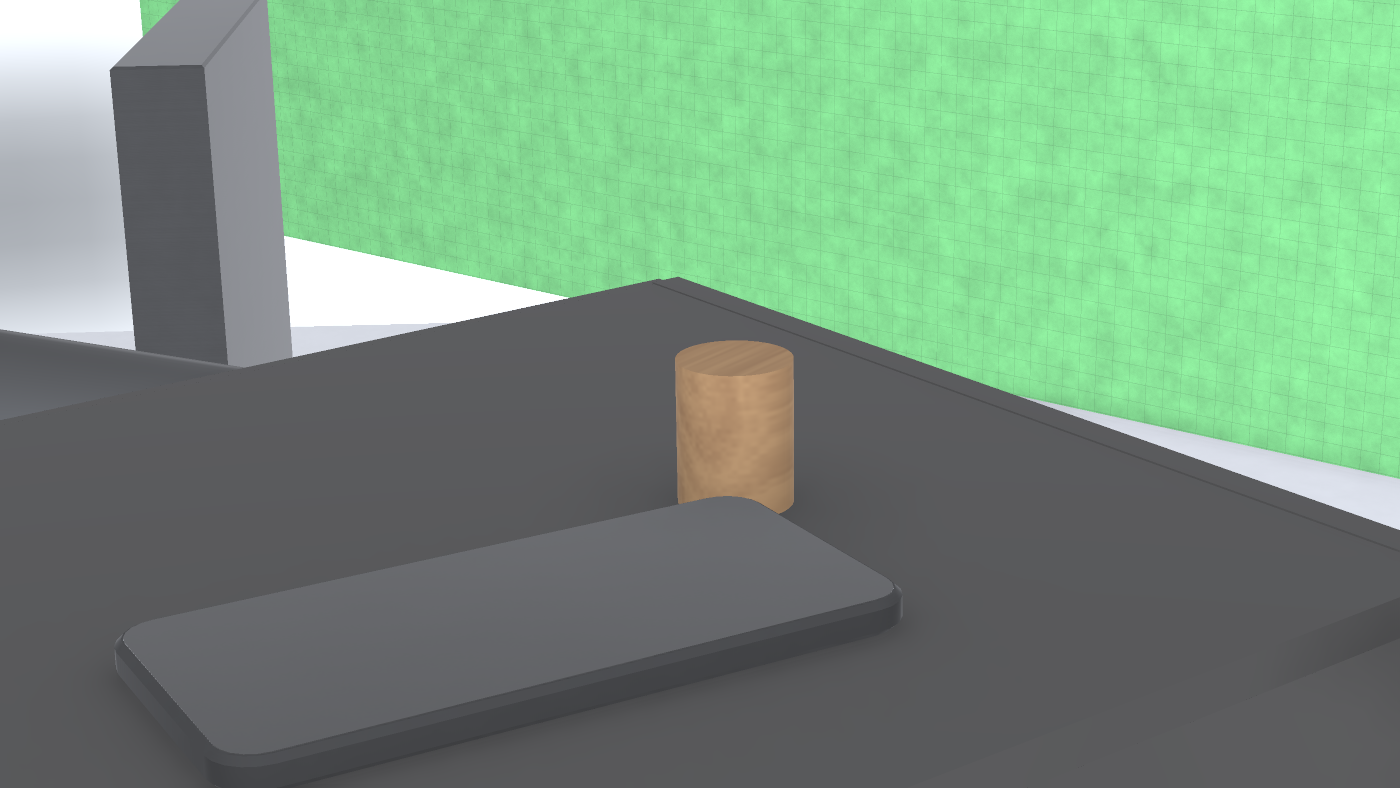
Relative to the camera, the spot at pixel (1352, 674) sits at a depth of 58.5 cm.
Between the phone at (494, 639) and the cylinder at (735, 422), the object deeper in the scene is the cylinder.
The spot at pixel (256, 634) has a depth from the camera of 51.1 cm.
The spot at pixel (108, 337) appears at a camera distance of 543.2 cm.
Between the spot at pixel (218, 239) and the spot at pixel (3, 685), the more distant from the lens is the spot at pixel (218, 239).
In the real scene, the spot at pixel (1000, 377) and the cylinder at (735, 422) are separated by 442.1 cm, point to point.
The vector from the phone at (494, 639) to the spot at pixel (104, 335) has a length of 510.7 cm.
